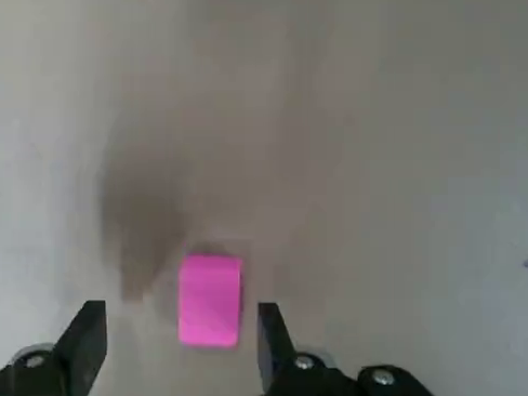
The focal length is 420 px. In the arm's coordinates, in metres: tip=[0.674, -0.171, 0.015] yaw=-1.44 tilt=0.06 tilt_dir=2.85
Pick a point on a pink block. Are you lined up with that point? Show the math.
Pink block: pixel (209, 277)
Where the gripper would land: (183, 319)
Error right in the image ≈ 0.010 m
Error up in the image ≈ 0.017 m
Image right, in the arm's axes = (cos(yaw), sin(yaw)) = (cos(-1.44), sin(-1.44)) = (0.130, -0.991)
Image up, in the arm's axes = (-sin(yaw), cos(yaw)) = (0.991, 0.130)
Move = error right · image right + error up · image up = 0.010 · (0.130, -0.991) + 0.017 · (0.991, 0.130) = (0.018, -0.008) m
Target = tip + move = (0.674, -0.171) + (0.018, -0.008) = (0.692, -0.179) m
Length of the move = √(0.018² + (-0.008)²) = 0.01970 m
Lined up (within 0.02 m)? 0.01970 < 0.02, so yes
